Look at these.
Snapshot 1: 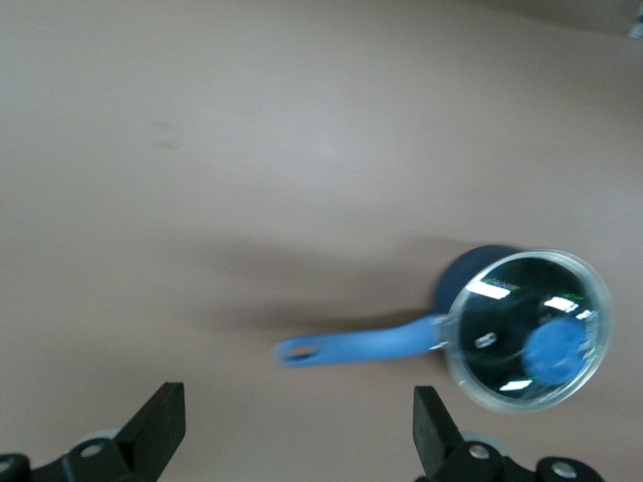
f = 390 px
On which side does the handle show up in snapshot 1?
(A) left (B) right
B
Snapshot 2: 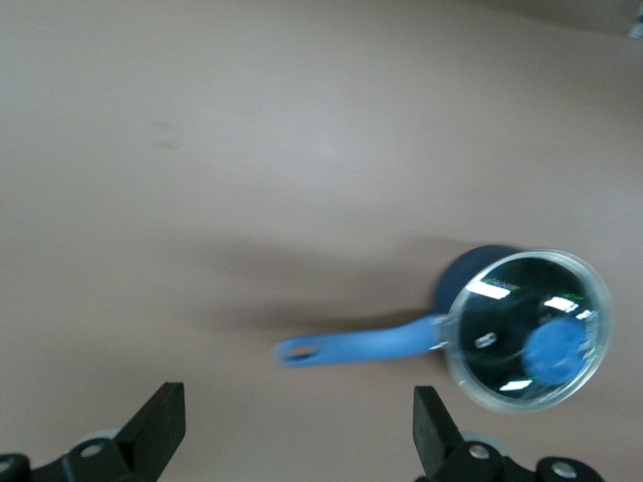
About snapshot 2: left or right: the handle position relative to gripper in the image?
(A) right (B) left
A
